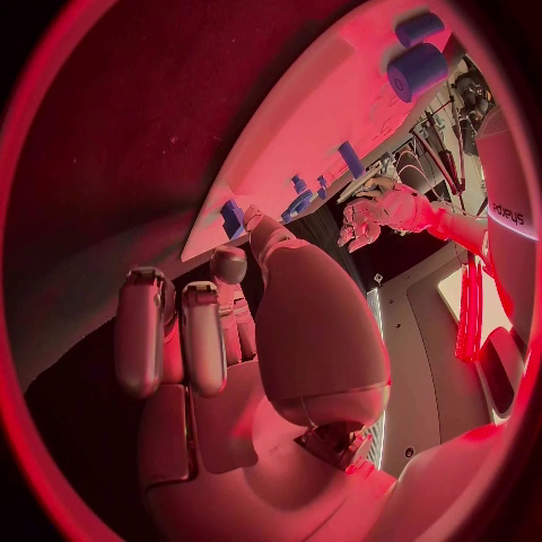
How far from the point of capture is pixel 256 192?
123 millimetres

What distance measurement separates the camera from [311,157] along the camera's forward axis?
0.413 feet

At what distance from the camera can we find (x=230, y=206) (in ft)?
0.42

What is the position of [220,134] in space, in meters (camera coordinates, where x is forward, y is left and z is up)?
(0.075, 0.027, 0.065)

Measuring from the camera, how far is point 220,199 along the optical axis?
0.12 m

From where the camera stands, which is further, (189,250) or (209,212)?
(189,250)

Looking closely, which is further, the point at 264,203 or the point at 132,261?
the point at 264,203

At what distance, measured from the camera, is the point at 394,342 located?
1.43 meters

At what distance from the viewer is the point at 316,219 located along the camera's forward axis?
69.46 inches

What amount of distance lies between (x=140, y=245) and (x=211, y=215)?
67 mm

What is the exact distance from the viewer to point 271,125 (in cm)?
7.3

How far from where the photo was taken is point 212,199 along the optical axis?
11.3 cm

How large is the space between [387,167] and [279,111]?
5.752 ft

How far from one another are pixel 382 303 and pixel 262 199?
2.87 meters

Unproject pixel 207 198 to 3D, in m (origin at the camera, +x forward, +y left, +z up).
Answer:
(0.113, 0.049, 0.048)

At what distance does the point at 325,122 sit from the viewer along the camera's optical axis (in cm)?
8.5

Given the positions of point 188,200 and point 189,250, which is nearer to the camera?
point 188,200

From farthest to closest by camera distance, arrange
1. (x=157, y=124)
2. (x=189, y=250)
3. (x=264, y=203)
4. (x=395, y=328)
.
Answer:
(x=395, y=328) → (x=264, y=203) → (x=189, y=250) → (x=157, y=124)

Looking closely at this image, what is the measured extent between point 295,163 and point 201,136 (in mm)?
81

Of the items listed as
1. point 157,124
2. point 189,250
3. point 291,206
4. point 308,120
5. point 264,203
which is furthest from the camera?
point 291,206

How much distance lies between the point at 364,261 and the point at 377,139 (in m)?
2.78

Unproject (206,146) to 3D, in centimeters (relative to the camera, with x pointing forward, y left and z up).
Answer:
(7.5, 3.6, 6.0)

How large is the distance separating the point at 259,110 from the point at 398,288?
10.287 ft
